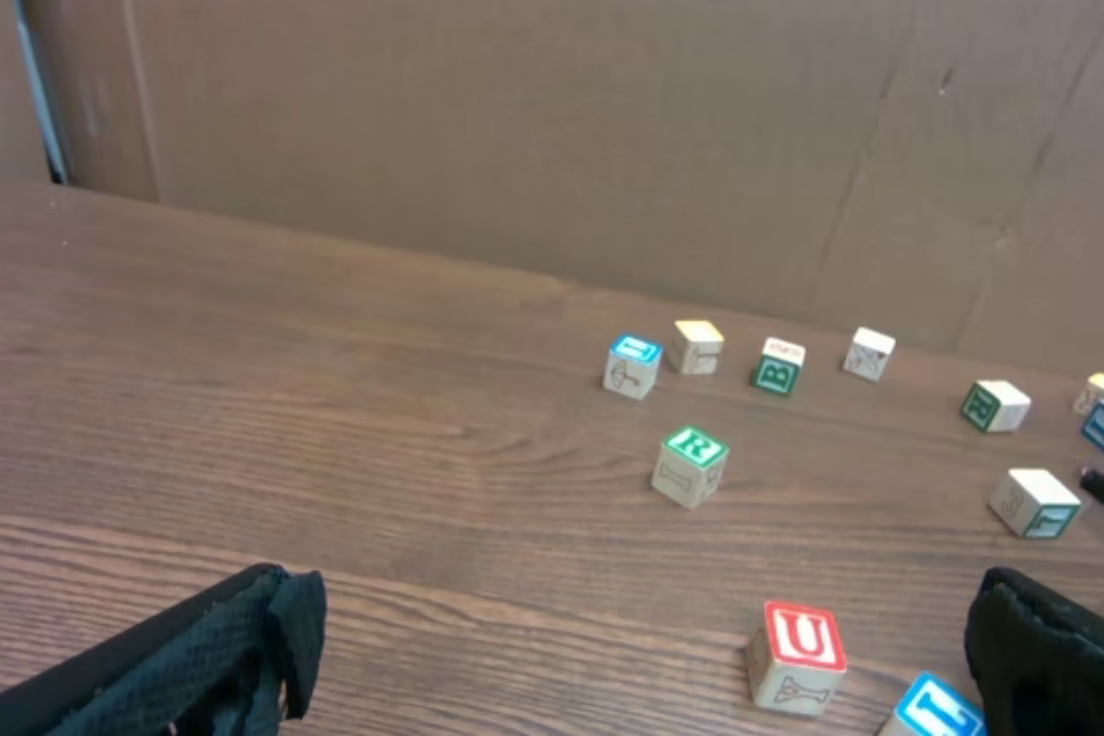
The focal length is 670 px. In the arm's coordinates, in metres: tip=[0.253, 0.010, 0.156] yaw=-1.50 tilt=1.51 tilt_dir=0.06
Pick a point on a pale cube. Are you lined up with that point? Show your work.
Pale cube: pixel (1033, 501)
Where the gripper would land, going straight down: below the image
Offset right in the image ≈ 0.275 m
Offset up in the image ≈ 0.237 m
Image right, in the arm's axes = (cos(yaw), sin(yaw)) = (cos(-1.50), sin(-1.50)) = (0.071, -0.997)
Image up, in the arm's axes = (-sin(yaw), cos(yaw)) = (0.997, 0.071)
Move = offset right · image right + offset up · image up = 0.275 · (0.071, -0.997) + 0.237 · (0.997, 0.071) = (0.256, -0.257) m
New position = tip + move = (0.253, 0.010) + (0.256, -0.257) = (0.509, -0.247) m
Length of the move = √(0.256² + (-0.257)²) = 0.363 m
Lined up (within 0.02 m)? 0.363 ≥ 0.02, so no
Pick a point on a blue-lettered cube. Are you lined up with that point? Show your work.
Blue-lettered cube: pixel (632, 354)
Where the gripper would land, going straight down: below the image
Offset right in the image ≈ 0.033 m
Offset up in the image ≈ 0.330 m
Image right, in the arm's axes = (cos(yaw), sin(yaw)) = (cos(-1.50), sin(-1.50)) = (0.071, -0.997)
Image up, in the arm's axes = (-sin(yaw), cos(yaw)) = (0.997, 0.071)
Move = offset right · image right + offset up · image up = 0.033 · (0.071, -0.997) + 0.330 · (0.997, 0.071) = (0.331, -0.009) m
New position = tip + move = (0.253, 0.010) + (0.331, -0.009) = (0.584, 0.001) m
Length of the move = √(0.331² + (-0.009)²) = 0.331 m
Lined up (within 0.02 m)? 0.331 ≥ 0.02, so no
